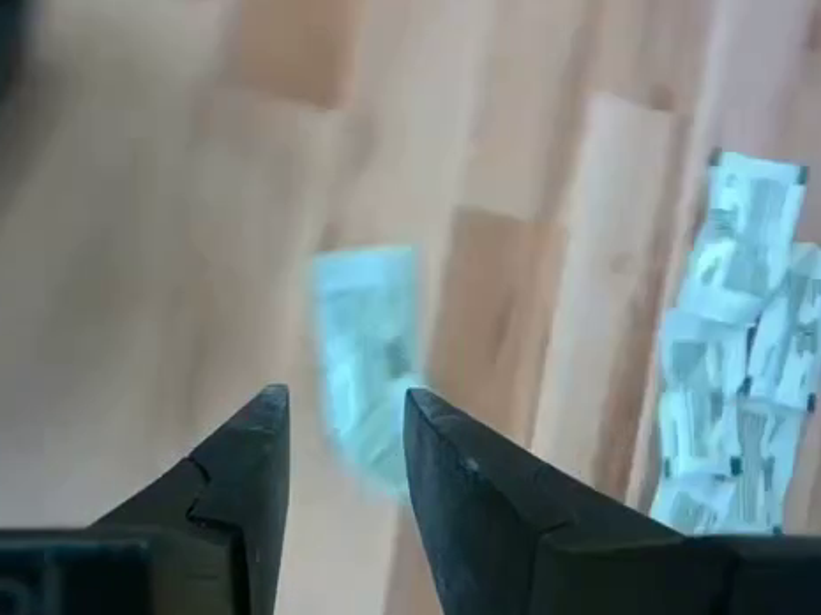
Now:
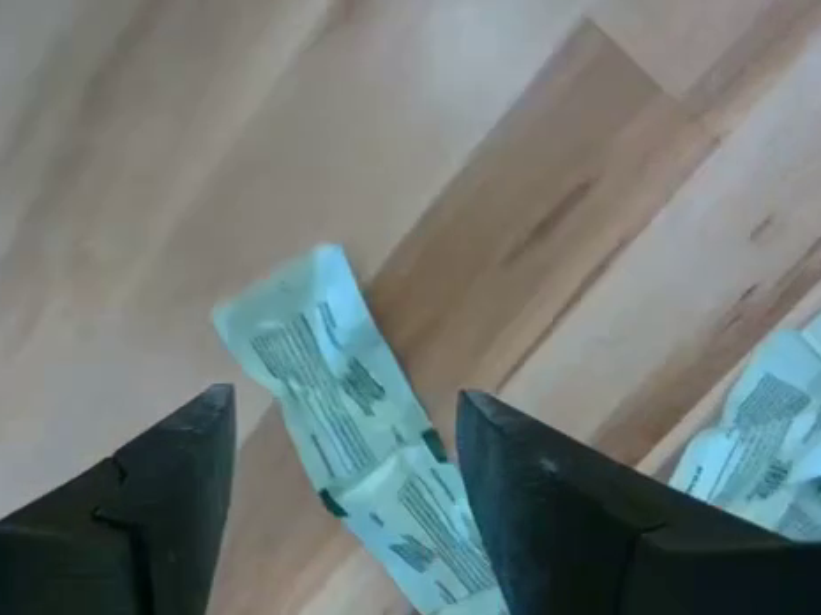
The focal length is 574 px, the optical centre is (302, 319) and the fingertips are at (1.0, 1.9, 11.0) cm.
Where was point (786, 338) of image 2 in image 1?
[671, 314]
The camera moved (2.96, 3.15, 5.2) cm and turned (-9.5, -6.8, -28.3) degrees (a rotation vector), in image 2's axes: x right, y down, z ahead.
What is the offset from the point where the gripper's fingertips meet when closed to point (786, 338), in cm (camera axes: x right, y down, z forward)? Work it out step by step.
Match in image 1: (671, 314)
Lens distortion: small
With the camera's turn undone = (671, 314) rotated by (9.5, 6.8, 28.3) degrees = (745, 425)
Shift in y = 425 − 338 = 87 px
Pixels from centre = 425 − 319 = 106 px
Depth = (focal length × move down − pixels from centre × move ahead) ÷ shift = (574 × 3.15 − 106 × 5.2) ÷ 87 = (1808.1 − 551.2) ÷ 87 = 1256.9 ÷ 87 = 14.4 cm
Right of the camera ≈ 12.3 cm
Down from the camera ≈ 0.5 cm
From the fingertips = (right, down, depth) − fingertips = (12.3, 0.5, 14.4) − (1.0, 1.9, 11.0) = (11.3, -1.4, 3.4) cm
Would the fingertips close on that exact spot? no
